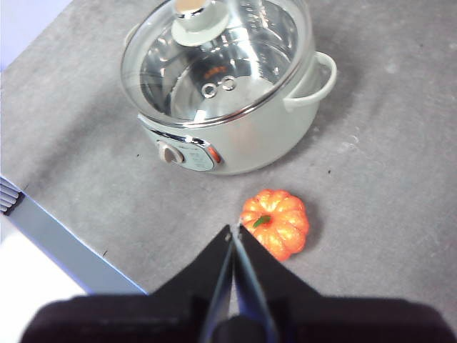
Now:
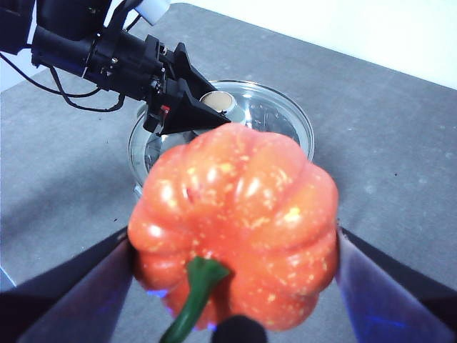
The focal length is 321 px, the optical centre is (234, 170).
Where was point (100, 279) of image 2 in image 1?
on the gripper
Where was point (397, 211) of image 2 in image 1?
[425, 86]
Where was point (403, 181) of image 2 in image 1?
[430, 51]
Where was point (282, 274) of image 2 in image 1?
moved
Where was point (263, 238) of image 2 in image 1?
moved
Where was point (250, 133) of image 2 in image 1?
moved
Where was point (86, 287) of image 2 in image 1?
on the gripper
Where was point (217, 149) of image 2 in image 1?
moved
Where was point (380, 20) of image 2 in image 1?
out of view
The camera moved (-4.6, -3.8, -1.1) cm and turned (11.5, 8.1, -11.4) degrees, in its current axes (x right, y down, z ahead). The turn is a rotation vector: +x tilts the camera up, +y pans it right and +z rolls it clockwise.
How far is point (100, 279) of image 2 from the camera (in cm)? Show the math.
In image 1: it moves with the camera, so can't triangulate
Estimated depth ≈ 8.7 cm
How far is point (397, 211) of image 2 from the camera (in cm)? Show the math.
In image 1: (425, 86)
Lens distortion: small
Without the rotation = (425, 86) rotated by (-11.5, -8.1, 11.4) degrees = (370, 187)
Parallax in x = 370 - 397 = -27 px
Pixels from centre = 370 - 234 = 136 px
Depth = (focal length × move right - pixels from centre × move ahead) / parallax = (321 × (-4.6) - 136 × (-1.1)) / (-27) = (-1476.6 - (-149.6)) / (-27) = -1327 / (-27) = 49.1 cm
